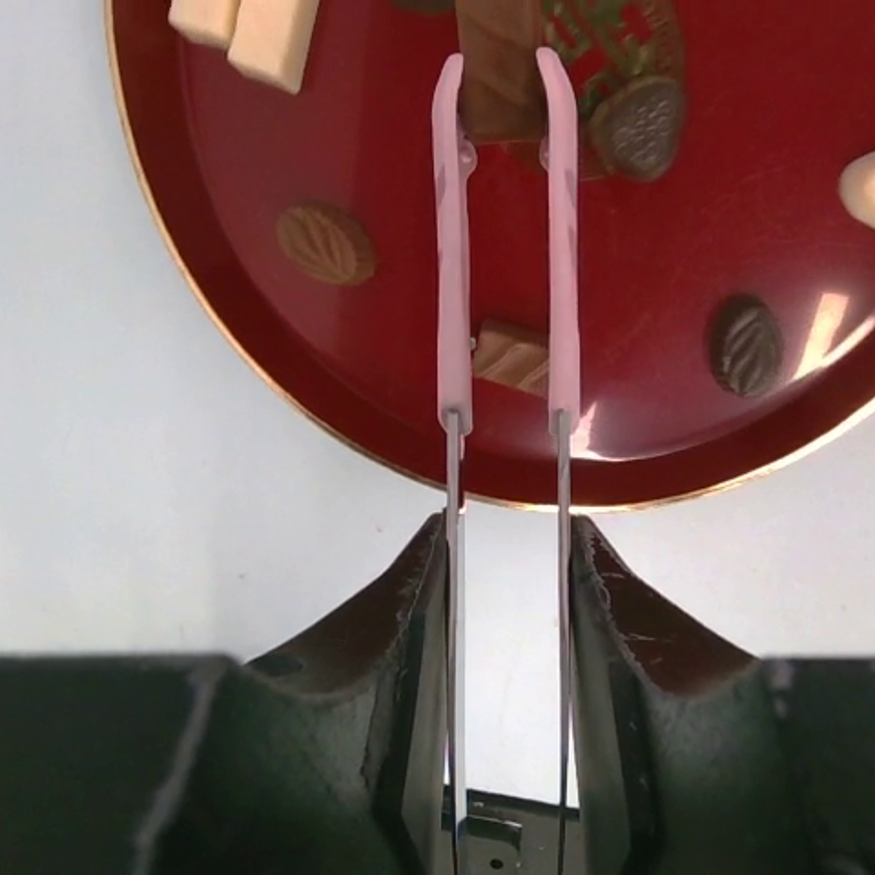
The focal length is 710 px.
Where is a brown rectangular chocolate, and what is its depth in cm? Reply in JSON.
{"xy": [502, 82], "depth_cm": 16.1}
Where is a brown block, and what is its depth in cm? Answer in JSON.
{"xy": [511, 358], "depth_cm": 25.3}
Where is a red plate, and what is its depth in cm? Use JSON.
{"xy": [788, 183], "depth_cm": 24.5}
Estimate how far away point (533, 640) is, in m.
0.307
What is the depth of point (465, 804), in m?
0.337
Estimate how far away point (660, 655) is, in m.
0.078
